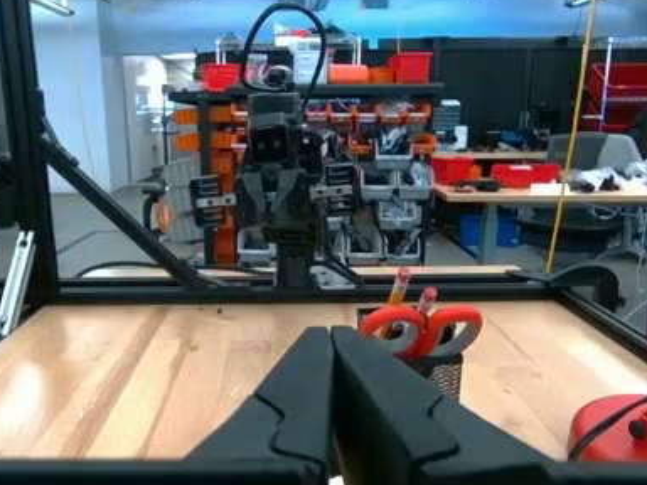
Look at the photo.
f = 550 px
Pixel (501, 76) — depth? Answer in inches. Roughly 176in.
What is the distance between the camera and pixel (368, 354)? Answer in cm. Estimated at 9cm.
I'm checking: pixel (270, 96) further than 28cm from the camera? yes
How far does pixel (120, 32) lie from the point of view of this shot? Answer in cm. About 460cm from the camera.
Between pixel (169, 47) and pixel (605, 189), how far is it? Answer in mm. Roughly 3704mm in a straight line.
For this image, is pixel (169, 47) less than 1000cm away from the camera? yes
